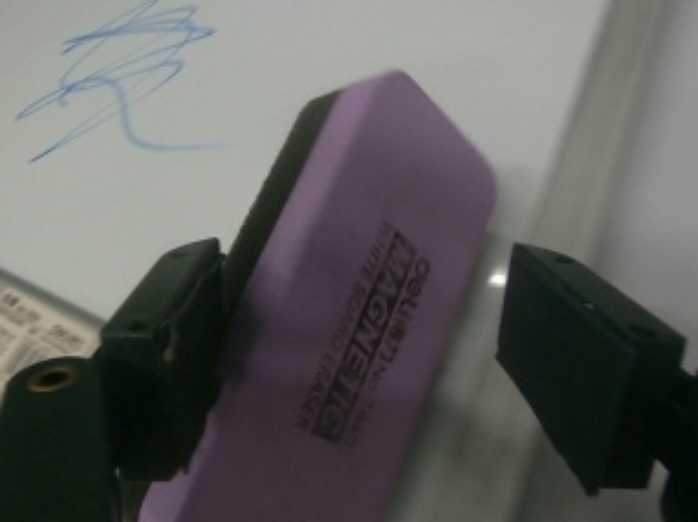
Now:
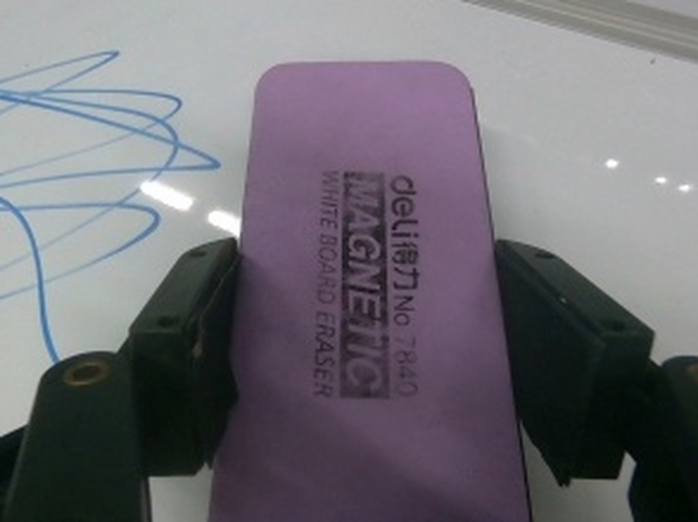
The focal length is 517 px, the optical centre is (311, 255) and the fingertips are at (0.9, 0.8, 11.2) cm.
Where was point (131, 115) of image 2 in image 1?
[168, 23]
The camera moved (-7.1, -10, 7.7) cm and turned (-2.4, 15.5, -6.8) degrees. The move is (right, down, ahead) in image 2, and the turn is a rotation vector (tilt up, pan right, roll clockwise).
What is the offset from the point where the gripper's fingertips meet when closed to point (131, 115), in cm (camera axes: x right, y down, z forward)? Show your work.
Match in image 1: (168, 23)
Lens distortion: small
Without the rotation = (168, 23) rotated by (2.4, -15.5, 6.8) degrees = (32, -59)
Parallax in y = -59 − 115 = -174 px
Pixels from centre = -59 − 255 = -314 px
Depth = (focal length × move down − pixels from centre × move ahead) ÷ parallax = (517 × (-10) − (-314) × 7.7) ÷ (-174) = (-5170 − (-2417.8)) ÷ (-174) = -2752.2 ÷ (-174) = 15.8 cm
Right of the camera = (x − centre x) × depth ÷ focal length = (131 − 311) × 15.8 ÷ 517 = -5.5 cm
Down from the camera = (y − centre y) × depth ÷ focal length = (115 − 255) × 15.8 ÷ 517 = -4.3 cm
Offset = (right, down, depth) − fingertips = (-5.5, -4.3, 15.8) − (0.9, 0.8, 11.2) = (-6.4, -5.1, 4.6) cm
Between the fingers? no
